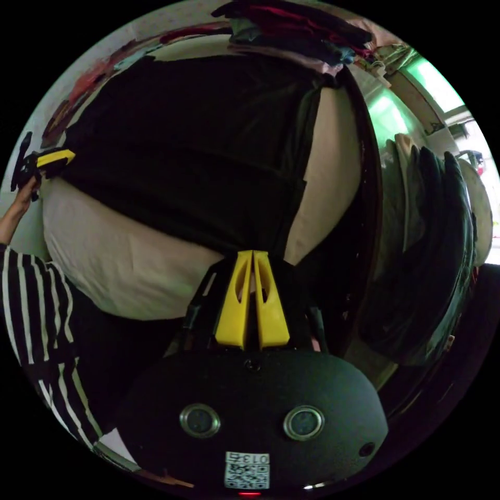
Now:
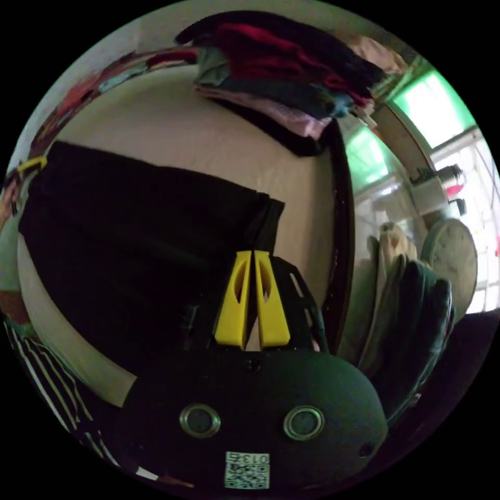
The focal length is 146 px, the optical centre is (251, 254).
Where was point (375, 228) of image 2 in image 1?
[390, 136]
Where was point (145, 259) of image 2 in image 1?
[206, 131]
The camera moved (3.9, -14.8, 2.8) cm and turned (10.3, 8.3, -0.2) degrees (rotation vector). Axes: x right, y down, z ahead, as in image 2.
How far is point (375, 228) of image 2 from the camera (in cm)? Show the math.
Same point in image 1: (390, 136)
Lens distortion: too large to triangulate
Depth by eye ≈ 18.6 cm
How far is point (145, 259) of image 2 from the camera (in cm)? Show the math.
Same point in image 1: (206, 131)
Lens distortion: too large to triangulate
Depth by eye ≈ 14.7 cm
